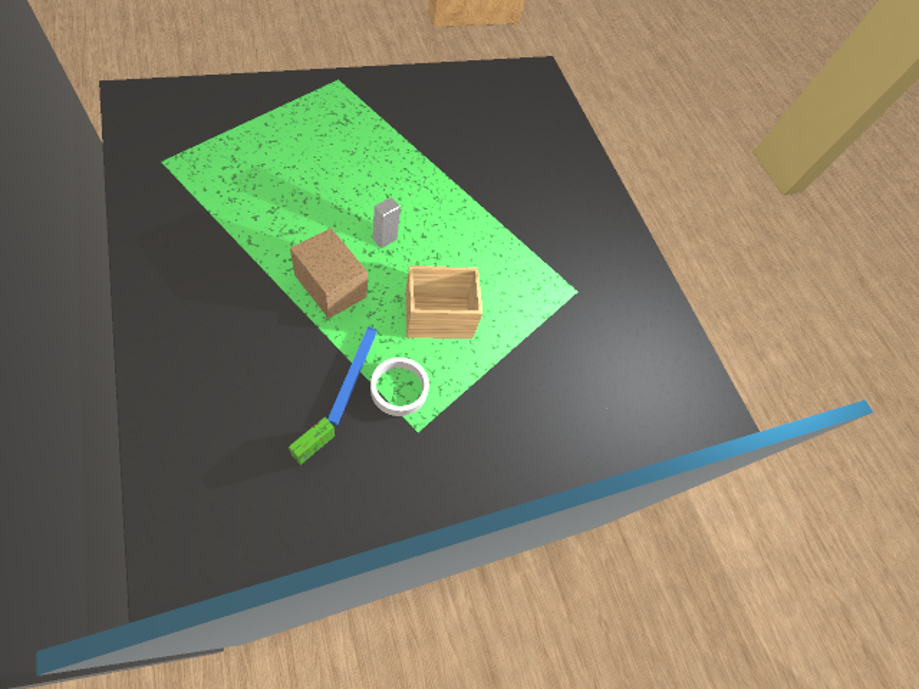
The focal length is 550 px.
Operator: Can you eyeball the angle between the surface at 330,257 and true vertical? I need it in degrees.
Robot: 90
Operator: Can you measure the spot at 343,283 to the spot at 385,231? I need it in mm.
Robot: 155
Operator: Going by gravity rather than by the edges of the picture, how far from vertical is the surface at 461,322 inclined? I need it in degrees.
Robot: 0
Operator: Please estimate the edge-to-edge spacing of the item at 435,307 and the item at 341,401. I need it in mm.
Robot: 51
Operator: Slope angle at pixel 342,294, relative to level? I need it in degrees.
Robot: 89
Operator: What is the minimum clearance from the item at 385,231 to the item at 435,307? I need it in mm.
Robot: 103
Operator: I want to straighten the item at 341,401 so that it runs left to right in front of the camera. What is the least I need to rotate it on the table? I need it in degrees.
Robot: 74
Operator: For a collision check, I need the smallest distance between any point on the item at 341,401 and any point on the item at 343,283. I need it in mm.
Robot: 55
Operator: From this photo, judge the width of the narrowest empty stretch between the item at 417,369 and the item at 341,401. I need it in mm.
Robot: 23
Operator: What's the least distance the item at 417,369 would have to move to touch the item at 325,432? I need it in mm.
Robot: 79
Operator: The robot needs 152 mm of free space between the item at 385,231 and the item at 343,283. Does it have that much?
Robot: Nope.
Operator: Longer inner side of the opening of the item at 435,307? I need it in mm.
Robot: 104
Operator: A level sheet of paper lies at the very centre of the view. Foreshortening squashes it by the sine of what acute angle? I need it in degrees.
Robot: 61
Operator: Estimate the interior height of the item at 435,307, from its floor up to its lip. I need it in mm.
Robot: 81
